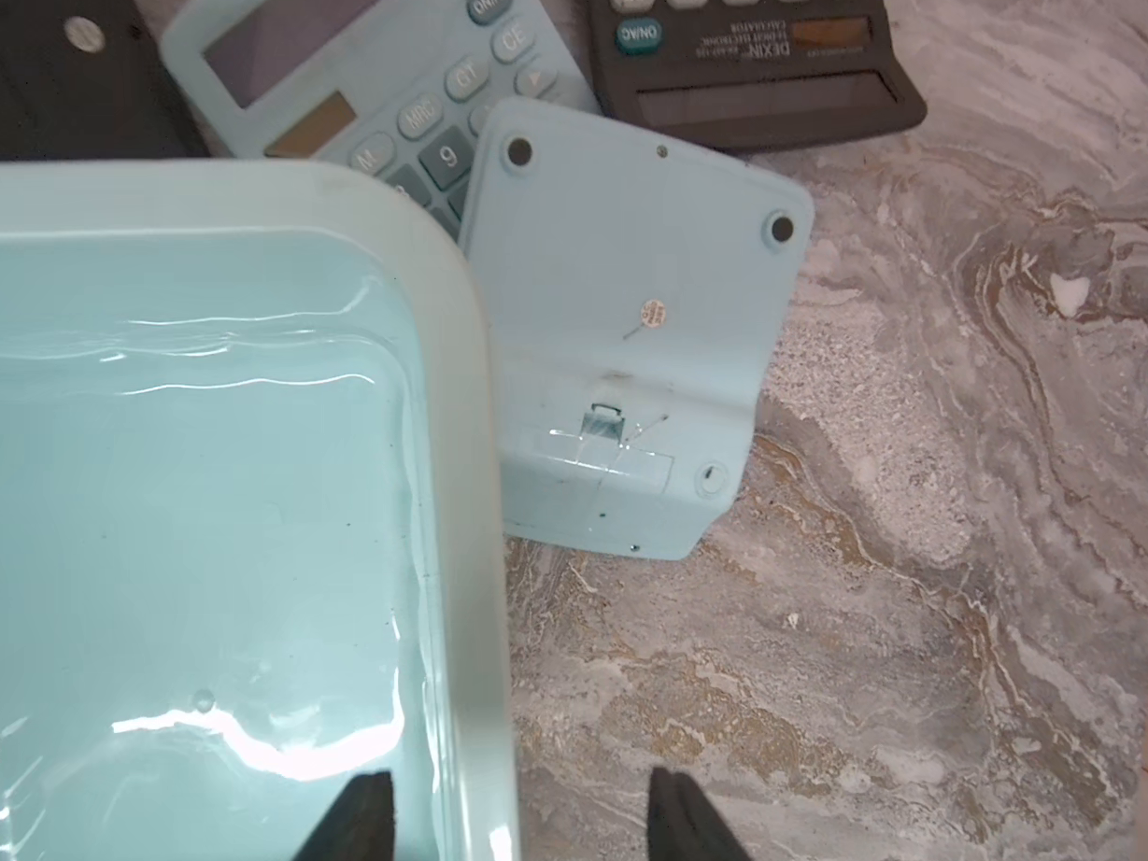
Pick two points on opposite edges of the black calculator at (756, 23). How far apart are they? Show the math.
Physical size ≈ 12.1 cm
Edges: (589, 23), (887, 23)
Size in pixels = 887 - 589 = 298 px
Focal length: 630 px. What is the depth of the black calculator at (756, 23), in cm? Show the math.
Distance from the camera = focal length · physical size / size in pixels = 630 · 12.1 / 298 = 25.6 cm
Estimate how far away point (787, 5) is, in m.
0.246
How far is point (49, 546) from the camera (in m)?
0.178
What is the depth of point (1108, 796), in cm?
32.2
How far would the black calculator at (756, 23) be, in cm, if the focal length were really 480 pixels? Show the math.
Distance from the camera = focal length · physical size / size in pixels = 480 · 12.1 / 298 = 19.5 cm
